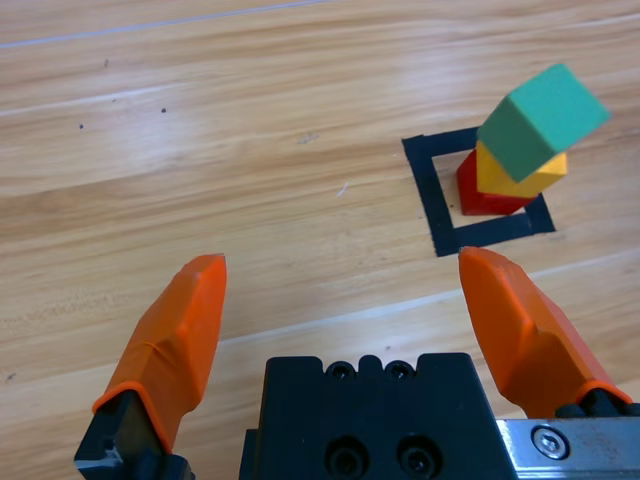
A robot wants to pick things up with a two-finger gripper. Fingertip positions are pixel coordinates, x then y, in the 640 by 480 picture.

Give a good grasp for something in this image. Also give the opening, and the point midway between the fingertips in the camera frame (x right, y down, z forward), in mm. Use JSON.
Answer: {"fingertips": [[493, 79], [572, 193]], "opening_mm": 83, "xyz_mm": [125, -64, 229]}

